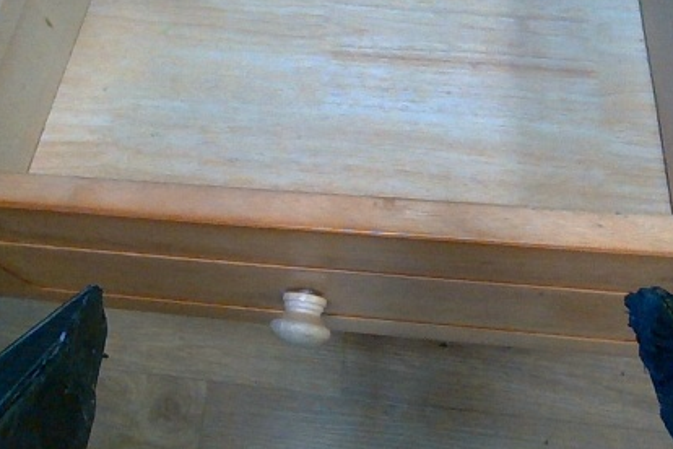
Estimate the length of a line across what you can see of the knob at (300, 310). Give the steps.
True span ~ 2.1 cm
Opposite edges: (300, 290), (300, 344)
Span in pixels = 344 - 290 = 54 px
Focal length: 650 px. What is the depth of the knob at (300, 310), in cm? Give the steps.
Distance from the camera = focal length * true span / span in pixels = 650 * 2.1 / 54 = 25.3 cm
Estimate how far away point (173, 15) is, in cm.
38.8
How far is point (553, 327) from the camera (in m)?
0.272
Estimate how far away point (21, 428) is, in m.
0.076
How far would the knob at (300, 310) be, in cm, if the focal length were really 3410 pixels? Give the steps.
Distance from the camera = focal length * true span / span in pixels = 3410 * 2.1 / 54 = 132.6 cm
